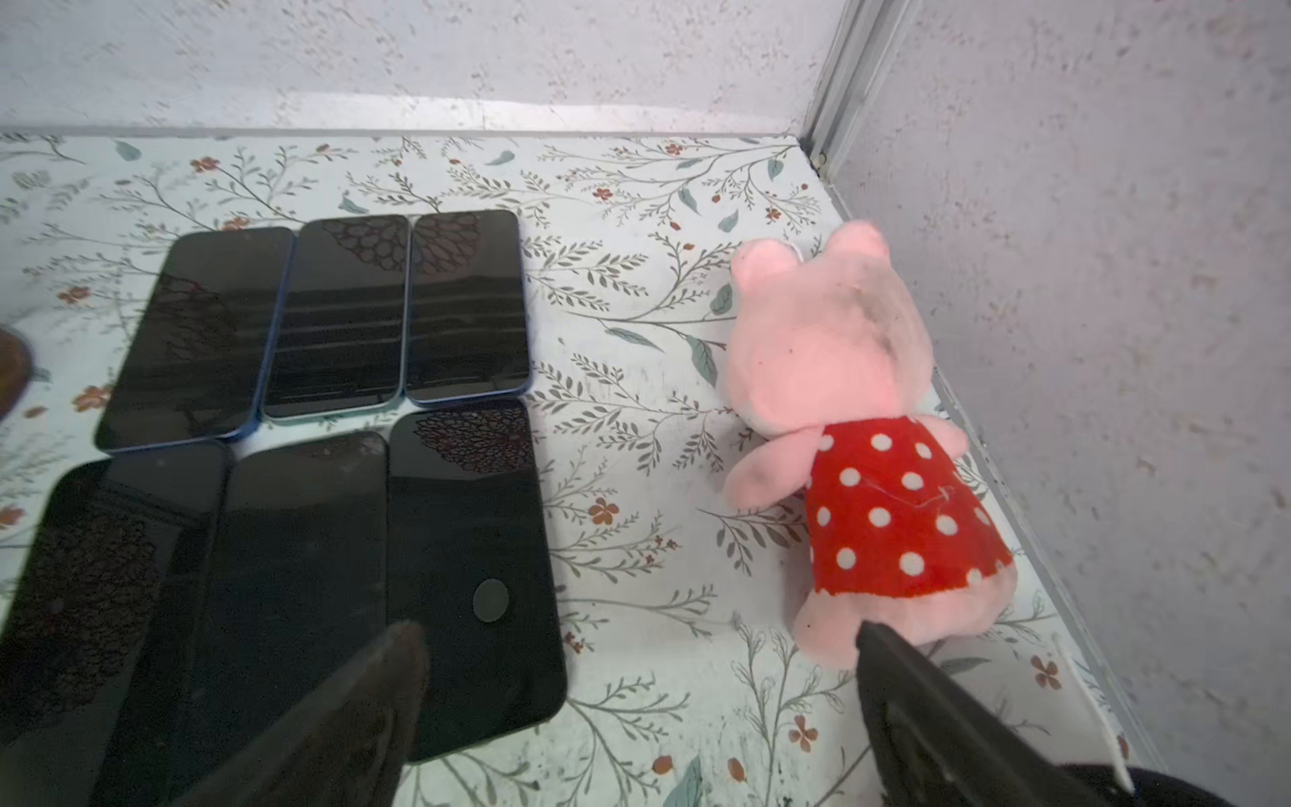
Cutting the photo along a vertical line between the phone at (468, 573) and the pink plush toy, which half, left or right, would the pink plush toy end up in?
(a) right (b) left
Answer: (a) right
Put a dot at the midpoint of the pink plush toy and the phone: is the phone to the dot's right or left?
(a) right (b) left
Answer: (b) left
